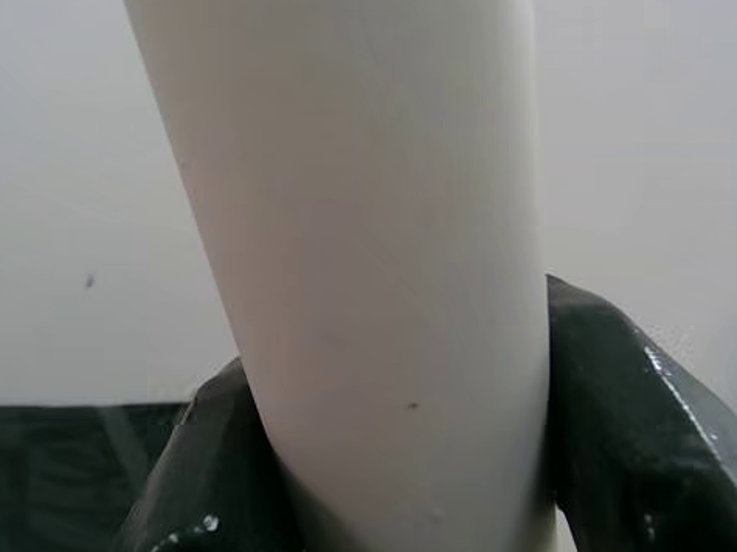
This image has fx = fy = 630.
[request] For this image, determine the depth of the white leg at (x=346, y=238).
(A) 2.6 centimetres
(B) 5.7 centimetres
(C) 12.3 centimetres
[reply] B
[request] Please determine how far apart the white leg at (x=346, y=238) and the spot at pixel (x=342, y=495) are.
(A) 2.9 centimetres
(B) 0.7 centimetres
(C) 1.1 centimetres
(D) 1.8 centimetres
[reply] A
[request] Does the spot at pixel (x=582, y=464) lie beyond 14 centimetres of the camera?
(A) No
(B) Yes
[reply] A
